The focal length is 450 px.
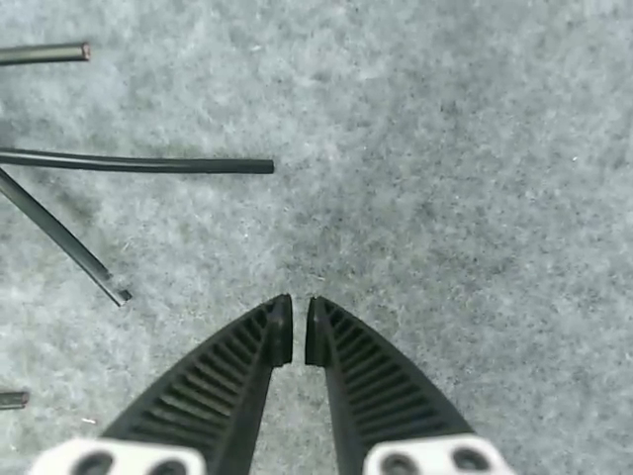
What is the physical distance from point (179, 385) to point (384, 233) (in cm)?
8.2

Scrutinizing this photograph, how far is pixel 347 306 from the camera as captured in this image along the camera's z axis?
0.488ft

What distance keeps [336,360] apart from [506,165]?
0.296 ft

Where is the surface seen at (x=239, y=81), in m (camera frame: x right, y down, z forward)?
(-0.024, -0.050, 0.149)

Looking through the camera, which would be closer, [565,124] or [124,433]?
[124,433]

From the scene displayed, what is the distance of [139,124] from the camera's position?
0.148 meters

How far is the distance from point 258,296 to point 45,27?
0.113m

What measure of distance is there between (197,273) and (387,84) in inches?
3.48

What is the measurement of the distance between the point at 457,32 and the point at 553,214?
0.223 feet

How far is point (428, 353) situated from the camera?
14.8cm

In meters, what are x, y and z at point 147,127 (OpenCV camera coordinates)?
(-0.054, -0.035, 0.148)

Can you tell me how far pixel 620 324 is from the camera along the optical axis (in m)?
0.147

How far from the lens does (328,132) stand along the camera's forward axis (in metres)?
0.149

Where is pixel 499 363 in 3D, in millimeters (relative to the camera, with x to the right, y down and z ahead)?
(62, 43, 148)

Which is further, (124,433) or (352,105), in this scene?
(352,105)

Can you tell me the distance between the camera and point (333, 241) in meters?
0.148

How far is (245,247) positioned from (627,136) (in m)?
0.131

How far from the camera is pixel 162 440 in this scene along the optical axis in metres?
0.078

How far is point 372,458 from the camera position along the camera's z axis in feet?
0.242

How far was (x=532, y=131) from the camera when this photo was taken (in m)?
0.149

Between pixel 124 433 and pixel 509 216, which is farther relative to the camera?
pixel 509 216
